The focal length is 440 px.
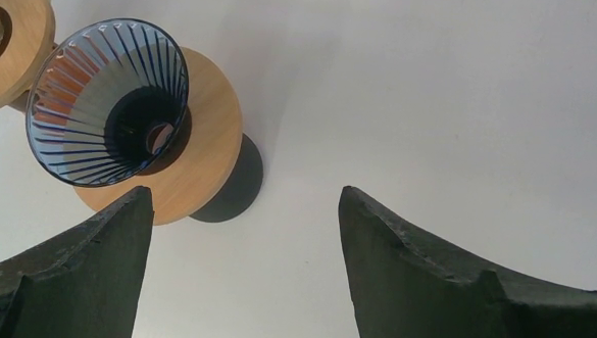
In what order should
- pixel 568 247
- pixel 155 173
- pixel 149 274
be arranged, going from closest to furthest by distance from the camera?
pixel 155 173 → pixel 568 247 → pixel 149 274

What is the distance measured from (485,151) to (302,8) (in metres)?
0.217

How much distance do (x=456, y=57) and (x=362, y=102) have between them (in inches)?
3.63

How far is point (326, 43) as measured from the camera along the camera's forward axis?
426mm

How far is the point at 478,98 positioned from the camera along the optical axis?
0.395 m

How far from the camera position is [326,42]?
0.426 m

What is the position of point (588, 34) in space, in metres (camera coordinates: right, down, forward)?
(0.246, -0.116, 0.396)

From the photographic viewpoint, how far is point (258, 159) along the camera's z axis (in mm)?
404

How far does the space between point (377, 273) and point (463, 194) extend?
0.291 metres

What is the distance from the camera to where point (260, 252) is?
1.270 feet

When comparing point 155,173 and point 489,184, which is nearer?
point 155,173

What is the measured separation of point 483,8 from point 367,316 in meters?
0.379

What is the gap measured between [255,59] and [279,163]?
110mm

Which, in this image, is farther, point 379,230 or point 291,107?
point 291,107

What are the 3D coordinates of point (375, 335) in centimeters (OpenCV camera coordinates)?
(1.8, 4.1, 11.3)

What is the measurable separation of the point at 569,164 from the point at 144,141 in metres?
0.330

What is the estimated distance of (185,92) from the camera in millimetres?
216

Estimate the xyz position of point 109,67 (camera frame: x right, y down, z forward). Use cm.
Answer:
(-11.6, -6.2, 25.5)

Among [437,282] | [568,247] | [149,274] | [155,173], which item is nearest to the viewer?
[437,282]

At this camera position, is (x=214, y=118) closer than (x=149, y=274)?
Yes

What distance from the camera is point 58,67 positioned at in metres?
0.236

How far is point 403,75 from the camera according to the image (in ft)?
1.341

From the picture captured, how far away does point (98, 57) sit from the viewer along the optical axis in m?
0.246
